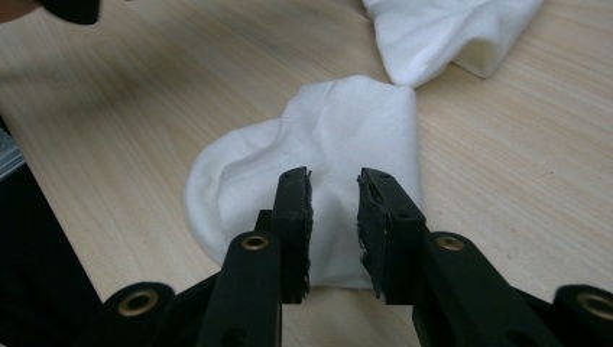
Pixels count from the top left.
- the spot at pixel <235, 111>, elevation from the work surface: 0.0 cm.
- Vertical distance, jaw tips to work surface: 2.0 cm.
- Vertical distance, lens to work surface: 12.4 cm.
